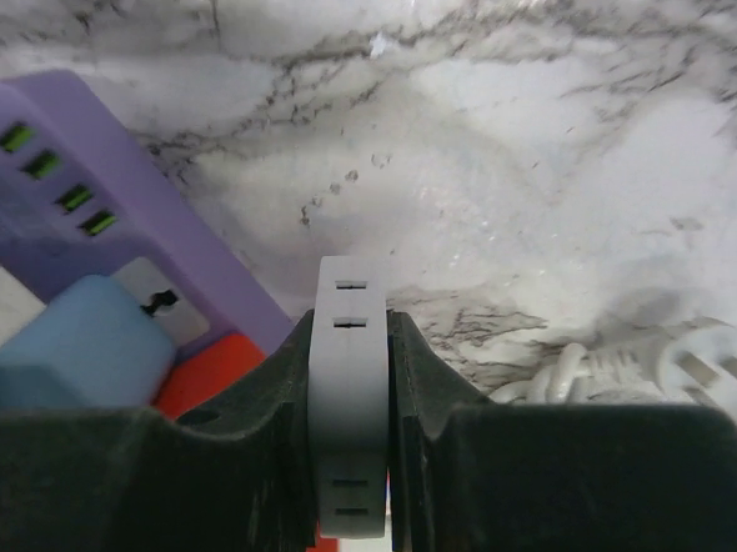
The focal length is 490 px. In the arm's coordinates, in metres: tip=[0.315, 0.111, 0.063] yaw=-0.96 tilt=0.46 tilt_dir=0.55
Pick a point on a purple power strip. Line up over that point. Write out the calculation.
Purple power strip: pixel (78, 205)
Going straight down, the gripper lands at: (364, 323)
Offset right in the picture ~ -0.084 m
Offset up in the picture ~ 0.037 m
Picture right, in the arm's axes = (cos(yaw), sin(yaw)) = (cos(-0.96), sin(-0.96)) = (0.574, -0.819)
Picture up, in the arm's axes = (-sin(yaw), cos(yaw)) = (0.819, 0.574)
Move = offset right * picture right + offset up * picture up = -0.084 * (0.574, -0.819) + 0.037 * (0.819, 0.574) = (-0.018, 0.090) m
Goal = tip + move = (0.315, 0.111) + (-0.018, 0.090) = (0.297, 0.201) m
Distance to move = sqrt((-0.018)**2 + 0.090**2) = 0.092 m
Lined up already (within 0.02 m)? 0.092 >= 0.02, so no
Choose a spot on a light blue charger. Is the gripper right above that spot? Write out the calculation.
Light blue charger: pixel (93, 352)
Going straight down, the gripper lands at: (364, 323)
Offset right in the picture ~ -0.075 m
Offset up in the picture ~ 0.000 m
Picture right, in the arm's axes = (cos(yaw), sin(yaw)) = (cos(-0.96), sin(-0.96)) = (0.574, -0.819)
Picture up, in the arm's axes = (-sin(yaw), cos(yaw)) = (0.819, 0.574)
Move = offset right * picture right + offset up * picture up = -0.075 * (0.574, -0.819) + 0.000 * (0.819, 0.574) = (-0.043, 0.061) m
Goal = tip + move = (0.315, 0.111) + (-0.043, 0.061) = (0.272, 0.172) m
Distance to move = sqrt((-0.043)**2 + 0.061**2) = 0.075 m
Lined up (within 0.02 m)? 0.075 >= 0.02, so no
